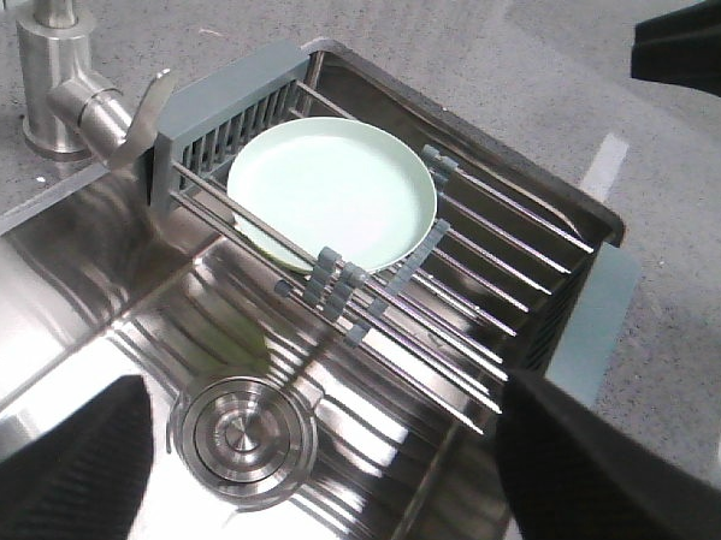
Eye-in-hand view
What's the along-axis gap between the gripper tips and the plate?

43.9 centimetres.

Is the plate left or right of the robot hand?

Right.

